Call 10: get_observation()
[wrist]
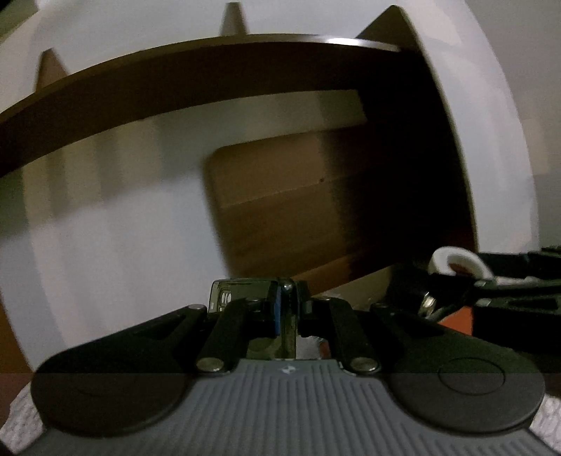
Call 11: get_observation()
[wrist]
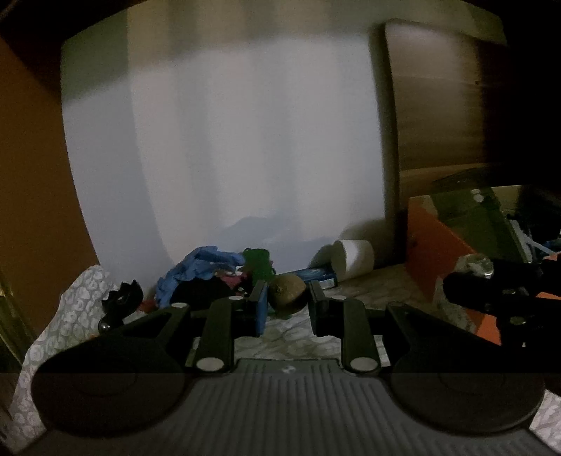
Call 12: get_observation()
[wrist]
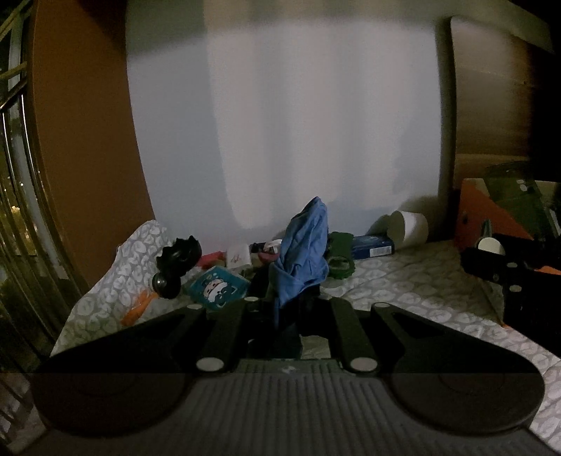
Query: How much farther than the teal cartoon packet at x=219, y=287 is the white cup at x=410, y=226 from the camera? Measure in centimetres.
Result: 4.2
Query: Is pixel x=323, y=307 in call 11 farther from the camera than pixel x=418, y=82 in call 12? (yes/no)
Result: No.
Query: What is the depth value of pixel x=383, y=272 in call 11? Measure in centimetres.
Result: 33.1
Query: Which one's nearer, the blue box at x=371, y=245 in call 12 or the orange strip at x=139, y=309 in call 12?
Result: orange strip
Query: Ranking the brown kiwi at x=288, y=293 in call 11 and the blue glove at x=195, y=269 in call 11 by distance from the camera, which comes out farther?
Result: blue glove
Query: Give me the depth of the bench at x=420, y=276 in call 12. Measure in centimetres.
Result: 27.8
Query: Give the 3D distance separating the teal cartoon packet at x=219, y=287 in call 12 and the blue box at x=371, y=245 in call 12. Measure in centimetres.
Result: 19.3
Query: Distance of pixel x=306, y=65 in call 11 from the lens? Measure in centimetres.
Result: 26.7
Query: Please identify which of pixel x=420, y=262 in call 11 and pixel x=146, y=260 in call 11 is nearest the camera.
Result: pixel x=420, y=262 in call 11
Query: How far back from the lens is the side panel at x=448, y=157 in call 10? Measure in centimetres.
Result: 34.0
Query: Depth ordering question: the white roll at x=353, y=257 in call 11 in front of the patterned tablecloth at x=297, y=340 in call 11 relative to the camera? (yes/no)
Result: No.
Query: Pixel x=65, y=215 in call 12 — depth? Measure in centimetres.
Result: 19.4
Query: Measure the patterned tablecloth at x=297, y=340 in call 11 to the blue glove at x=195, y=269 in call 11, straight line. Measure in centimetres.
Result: 13.1
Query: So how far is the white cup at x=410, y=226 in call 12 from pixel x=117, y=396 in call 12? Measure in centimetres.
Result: 33.8
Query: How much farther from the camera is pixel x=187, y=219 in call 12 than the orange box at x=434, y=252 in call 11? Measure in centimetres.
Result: 13.2
